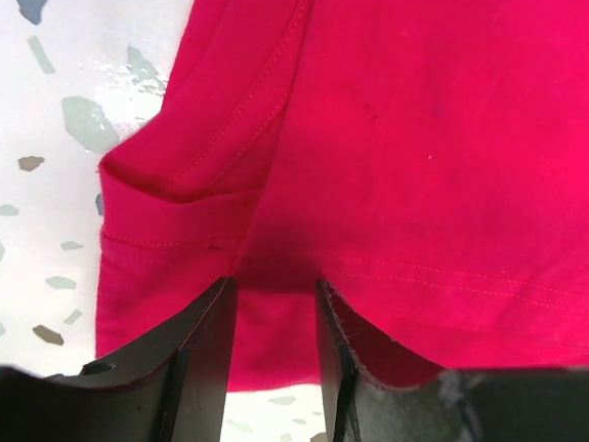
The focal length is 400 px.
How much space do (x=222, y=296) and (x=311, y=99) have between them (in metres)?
0.066

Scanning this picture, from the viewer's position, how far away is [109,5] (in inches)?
4.40

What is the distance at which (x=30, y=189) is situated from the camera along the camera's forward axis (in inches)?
5.48

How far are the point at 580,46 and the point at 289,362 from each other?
15.6 cm

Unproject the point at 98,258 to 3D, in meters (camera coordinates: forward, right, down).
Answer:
(0.156, -0.076, 0.015)

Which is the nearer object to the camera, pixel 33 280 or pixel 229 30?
pixel 229 30

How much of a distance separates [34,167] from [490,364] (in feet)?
0.651

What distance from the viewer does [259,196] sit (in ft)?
0.453

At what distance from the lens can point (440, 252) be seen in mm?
152

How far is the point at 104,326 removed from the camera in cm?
16.4

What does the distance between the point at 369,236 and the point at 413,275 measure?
0.084 feet

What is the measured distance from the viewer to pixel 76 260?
0.510 ft

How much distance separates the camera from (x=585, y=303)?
0.532 ft

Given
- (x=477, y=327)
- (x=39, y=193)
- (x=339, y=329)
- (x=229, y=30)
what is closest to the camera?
(x=339, y=329)

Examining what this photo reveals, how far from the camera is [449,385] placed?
3.4 cm

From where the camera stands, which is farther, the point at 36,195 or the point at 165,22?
the point at 36,195

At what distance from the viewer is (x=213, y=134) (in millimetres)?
129

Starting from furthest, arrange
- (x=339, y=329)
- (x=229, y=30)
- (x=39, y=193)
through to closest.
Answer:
(x=39, y=193) → (x=229, y=30) → (x=339, y=329)

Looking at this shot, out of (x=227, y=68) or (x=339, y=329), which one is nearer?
(x=339, y=329)

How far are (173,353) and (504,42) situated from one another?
0.403 feet

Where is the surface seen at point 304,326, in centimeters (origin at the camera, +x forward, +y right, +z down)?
(16.7, 0.4, 4.4)

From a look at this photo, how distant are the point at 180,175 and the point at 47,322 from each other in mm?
96

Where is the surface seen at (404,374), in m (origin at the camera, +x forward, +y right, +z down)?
(0.066, 0.018, 0.025)
